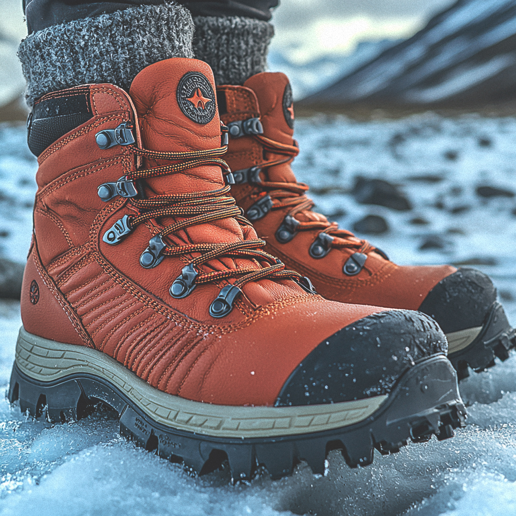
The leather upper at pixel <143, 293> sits 48.3 centimeters from the camera.
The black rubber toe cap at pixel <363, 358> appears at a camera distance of 42.6 centimeters.
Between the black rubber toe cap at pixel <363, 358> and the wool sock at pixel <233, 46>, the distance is 30.3 centimeters.
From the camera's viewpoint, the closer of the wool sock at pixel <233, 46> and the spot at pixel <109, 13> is the spot at pixel <109, 13>.
